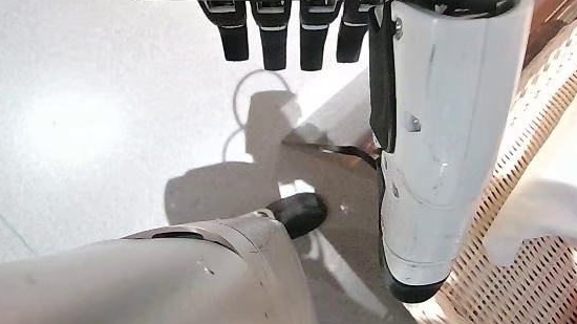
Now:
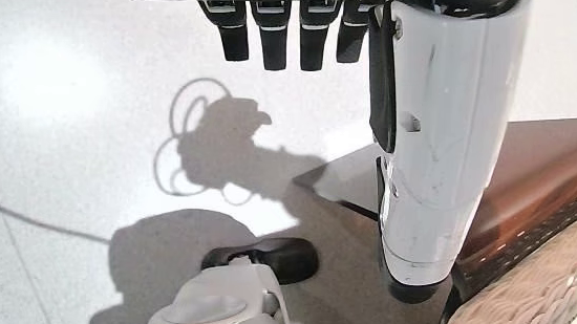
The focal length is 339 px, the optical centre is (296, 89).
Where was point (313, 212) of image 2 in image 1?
[309, 167]
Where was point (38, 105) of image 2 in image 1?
[28, 155]
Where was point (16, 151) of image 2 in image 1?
[24, 201]
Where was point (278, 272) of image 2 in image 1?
[289, 226]
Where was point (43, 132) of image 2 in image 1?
[41, 177]
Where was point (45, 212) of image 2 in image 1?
[69, 244]
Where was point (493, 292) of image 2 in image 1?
hidden
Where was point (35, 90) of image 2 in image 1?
[20, 143]
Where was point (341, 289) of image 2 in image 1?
[356, 227]
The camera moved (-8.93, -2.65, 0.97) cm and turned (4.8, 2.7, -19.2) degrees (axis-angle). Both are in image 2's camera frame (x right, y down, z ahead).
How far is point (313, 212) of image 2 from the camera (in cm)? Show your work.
Match in image 1: (309, 167)
Lens distortion: small
Without the rotation = (309, 167) rotated by (-4.8, -2.7, 19.2) degrees = (262, 194)
Parallax in x = 262 - 313 = -51 px
Pixels from centre = 262 - 296 = -34 px
Depth = (focal length * move right - pixels from centre * move ahead) / parallax = (339 * (-8.93) - (-34) * 0.97) / (-51) = (-3027.27 - (-32.98)) / (-51) = -2994.29 / (-51) = 58.7 cm
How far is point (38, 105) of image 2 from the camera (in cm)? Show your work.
Match in image 1: (28, 155)
Lens distortion: small
Without the rotation = (28, 155) rotated by (-4.8, -2.7, 19.2) degrees = (-13, 88)
Parallax in x = -13 - 38 = -51 px
Pixels from centre = -13 - 296 = -309 px
Depth = (focal length * move right - pixels from centre * move ahead) / parallax = (339 * (-8.93) - (-309) * 0.97) / (-51) = (-3027.27 - (-299.73)) / (-51) = -2727.54 / (-51) = 53.5 cm
